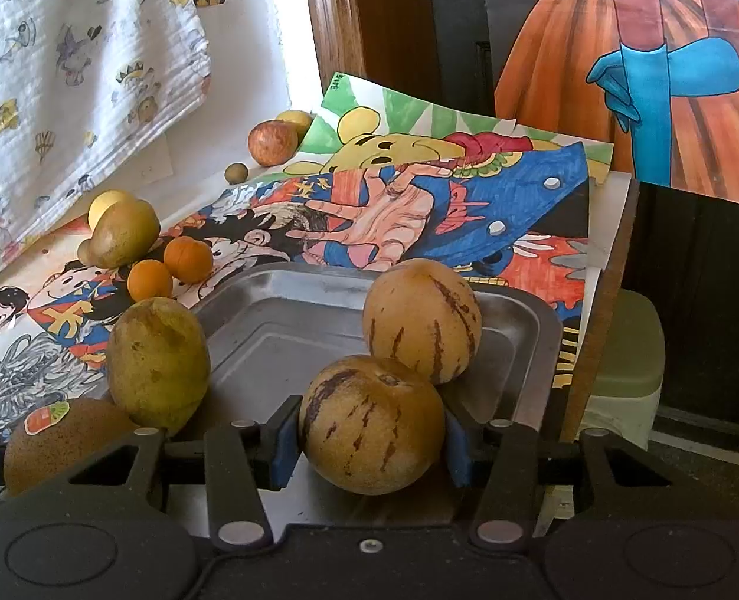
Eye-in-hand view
(1) In this picture, how far from the camera is the spot at pixel (229, 342)? Roughly is fine.
Solution: The depth of the spot at pixel (229, 342) is 24 centimeters.
(2) Looking at this photo, what's the depth of the spot at pixel (205, 17)? Roughly is fine.
Solution: The distance between the lens and the spot at pixel (205, 17) is 46 centimeters.
(3) how about the spot at pixel (401, 452), is it farther than 23 centimeters from the camera
(Y/N)
Solution: N
(4) Is it more than 20 centimeters from the camera to the spot at pixel (170, 169)? (Y/N)
Solution: Y
